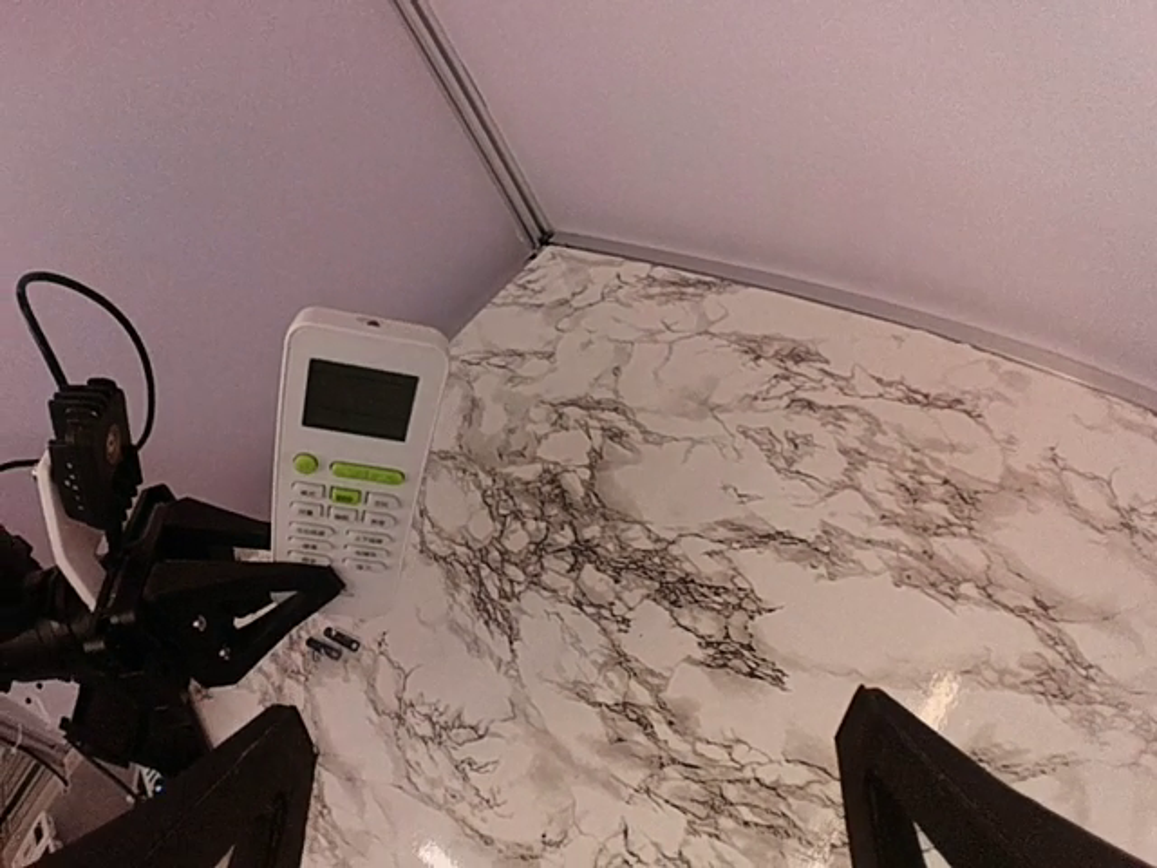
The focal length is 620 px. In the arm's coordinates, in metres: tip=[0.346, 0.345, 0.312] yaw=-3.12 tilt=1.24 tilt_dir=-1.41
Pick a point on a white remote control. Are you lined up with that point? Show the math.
White remote control: pixel (364, 378)
Where the gripper would land if lowered vertically: (769, 839)
Error right in the picture ≈ -0.073 m
Error up in the picture ≈ 0.120 m
Picture right, in the arm's axes = (cos(yaw), sin(yaw)) = (cos(-3.12), sin(-3.12)) = (-1.000, -0.022)
Picture up, in the arm's axes = (-sin(yaw), cos(yaw)) = (0.022, -1.000)
Move = error right × picture right + error up × picture up = -0.073 × (-1.000, -0.022) + 0.120 × (0.022, -1.000) = (0.076, -0.118) m
Target = tip + move = (0.346, 0.345) + (0.076, -0.118) = (0.422, 0.227) m
Distance to move = √(0.076² + (-0.118)²) = 0.140 m
Lined up (within 0.02 m)? 0.140 ≥ 0.02, so no
